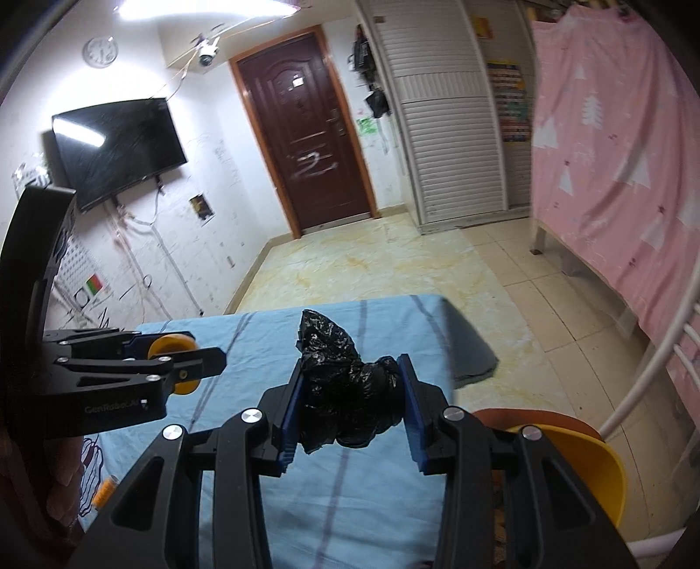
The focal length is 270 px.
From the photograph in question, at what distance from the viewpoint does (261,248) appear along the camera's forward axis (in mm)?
2563

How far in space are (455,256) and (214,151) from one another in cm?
215.5

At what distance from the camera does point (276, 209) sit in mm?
2570

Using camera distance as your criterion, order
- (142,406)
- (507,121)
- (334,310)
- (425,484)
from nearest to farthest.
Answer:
1. (142,406)
2. (425,484)
3. (334,310)
4. (507,121)

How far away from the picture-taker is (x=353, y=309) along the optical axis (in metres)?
0.299

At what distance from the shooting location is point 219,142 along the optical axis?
6.436 feet

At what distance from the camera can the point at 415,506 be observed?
0.127 metres

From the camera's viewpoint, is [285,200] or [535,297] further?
[285,200]

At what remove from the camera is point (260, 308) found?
1.853 m

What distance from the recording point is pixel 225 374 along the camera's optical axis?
27.1 cm

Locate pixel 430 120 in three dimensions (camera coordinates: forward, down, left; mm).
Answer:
(1514, -1238, -549)

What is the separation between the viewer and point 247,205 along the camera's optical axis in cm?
239.1

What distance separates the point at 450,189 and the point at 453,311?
1.850m

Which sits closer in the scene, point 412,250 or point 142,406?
point 142,406

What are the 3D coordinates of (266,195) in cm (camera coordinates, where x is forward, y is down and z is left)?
(247.1, -103.2, 85.2)

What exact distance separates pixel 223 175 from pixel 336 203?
1142 mm

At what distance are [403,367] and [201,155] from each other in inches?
91.25

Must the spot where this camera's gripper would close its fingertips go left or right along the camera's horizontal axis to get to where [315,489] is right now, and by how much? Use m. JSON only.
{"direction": "left", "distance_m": 0.026}

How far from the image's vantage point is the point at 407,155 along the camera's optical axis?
168.5 cm

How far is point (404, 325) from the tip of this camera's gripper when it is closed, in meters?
0.138

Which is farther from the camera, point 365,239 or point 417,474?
point 365,239

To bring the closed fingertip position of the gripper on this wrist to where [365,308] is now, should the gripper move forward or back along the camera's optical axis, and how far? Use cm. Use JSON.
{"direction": "forward", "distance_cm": 16.6}

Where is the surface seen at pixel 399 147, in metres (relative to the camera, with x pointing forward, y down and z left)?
(1.731, -1.112, -0.355)

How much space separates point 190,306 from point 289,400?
1656mm

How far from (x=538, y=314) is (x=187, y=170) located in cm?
238.8

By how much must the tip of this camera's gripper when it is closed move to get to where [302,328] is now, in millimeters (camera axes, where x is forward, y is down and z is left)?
(-8, -23, 24)

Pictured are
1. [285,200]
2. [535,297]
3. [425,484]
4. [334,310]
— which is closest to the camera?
[425,484]
